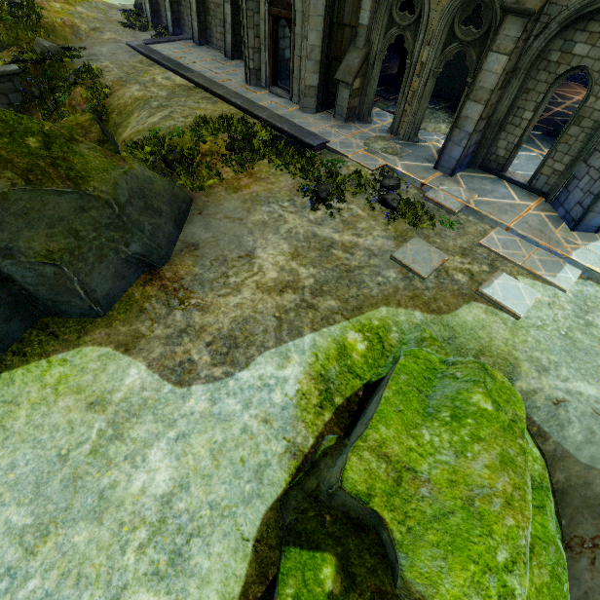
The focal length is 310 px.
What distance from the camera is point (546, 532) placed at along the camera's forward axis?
14.7 feet

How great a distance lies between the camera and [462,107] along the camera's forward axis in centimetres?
904

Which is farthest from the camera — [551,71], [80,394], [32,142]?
[551,71]

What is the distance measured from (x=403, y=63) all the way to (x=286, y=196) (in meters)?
10.3

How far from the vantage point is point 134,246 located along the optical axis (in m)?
6.67

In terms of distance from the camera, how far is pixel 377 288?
729 centimetres

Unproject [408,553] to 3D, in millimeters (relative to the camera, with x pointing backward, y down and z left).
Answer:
(-3214, 2637, -1125)

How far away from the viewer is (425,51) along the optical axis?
9.80 metres

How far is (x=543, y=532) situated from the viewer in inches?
175

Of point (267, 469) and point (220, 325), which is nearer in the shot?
point (267, 469)

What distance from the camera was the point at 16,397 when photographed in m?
5.19

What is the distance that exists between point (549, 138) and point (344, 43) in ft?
28.9

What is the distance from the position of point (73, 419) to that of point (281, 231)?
6.07m

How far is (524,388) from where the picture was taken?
5862mm

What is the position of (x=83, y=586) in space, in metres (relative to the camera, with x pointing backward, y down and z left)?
(-3.77, 3.55, 2.68)

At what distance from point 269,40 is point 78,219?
1202 centimetres

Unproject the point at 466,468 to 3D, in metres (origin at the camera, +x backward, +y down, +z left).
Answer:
(-3.68, 2.00, -1.96)

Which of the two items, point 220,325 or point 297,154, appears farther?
point 297,154

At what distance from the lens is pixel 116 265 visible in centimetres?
650

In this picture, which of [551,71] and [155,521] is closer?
[155,521]

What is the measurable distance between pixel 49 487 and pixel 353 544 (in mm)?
4315

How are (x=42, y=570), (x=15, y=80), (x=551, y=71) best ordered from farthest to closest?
(x=15, y=80) > (x=551, y=71) > (x=42, y=570)

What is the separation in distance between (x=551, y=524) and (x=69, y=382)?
8.17 meters
